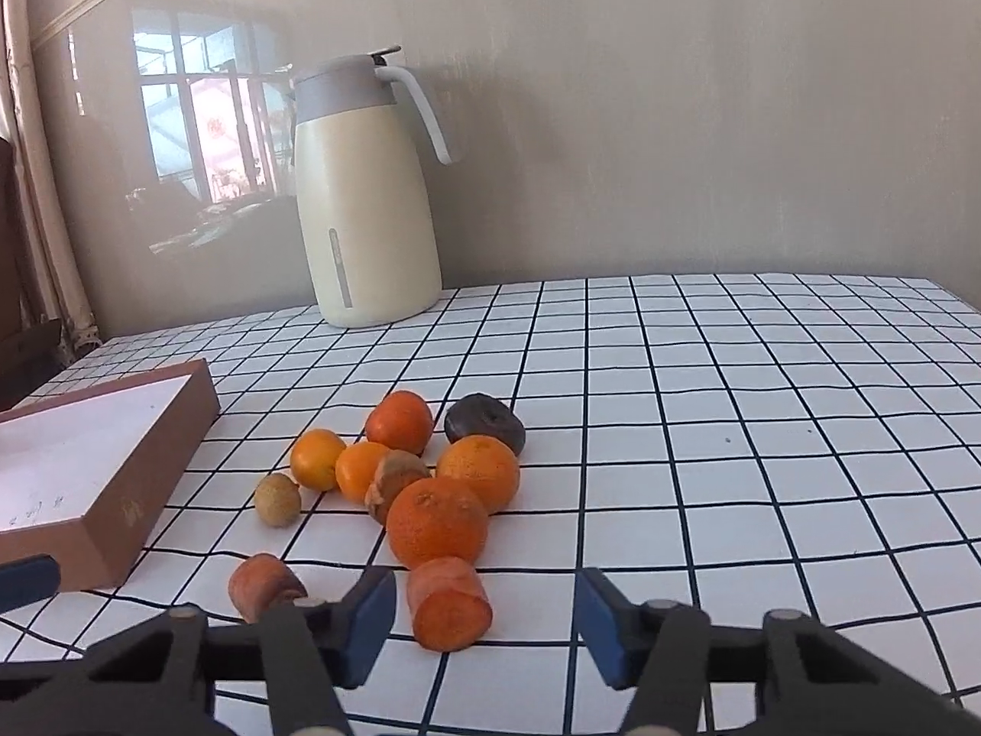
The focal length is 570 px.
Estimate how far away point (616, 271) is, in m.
0.610
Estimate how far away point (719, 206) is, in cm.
55.0
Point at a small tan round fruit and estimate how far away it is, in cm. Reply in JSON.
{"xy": [278, 500], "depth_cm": 27.5}
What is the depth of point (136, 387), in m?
0.408
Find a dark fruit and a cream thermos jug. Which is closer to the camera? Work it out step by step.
Dark fruit: at (477, 413), depth ≈ 30.3 cm
Cream thermos jug: at (363, 199), depth ≈ 48.8 cm
Compare the depths: 30.3 < 48.8
Answer: dark fruit
